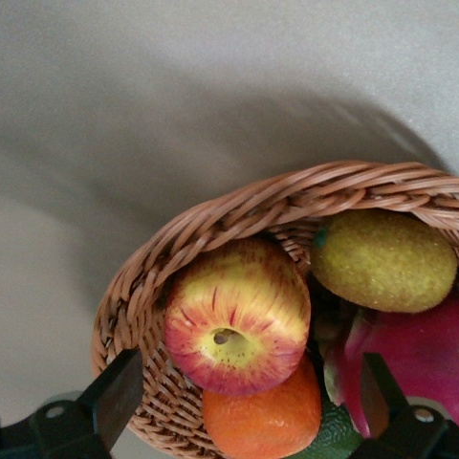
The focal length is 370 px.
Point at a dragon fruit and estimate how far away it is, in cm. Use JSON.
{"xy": [445, 361], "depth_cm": 16.3}
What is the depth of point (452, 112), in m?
0.186
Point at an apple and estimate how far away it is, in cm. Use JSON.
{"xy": [236, 330], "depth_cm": 16.0}
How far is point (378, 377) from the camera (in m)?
0.130
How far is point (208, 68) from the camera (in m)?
0.168
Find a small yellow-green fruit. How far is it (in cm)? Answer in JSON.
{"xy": [384, 259], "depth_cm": 15.2}
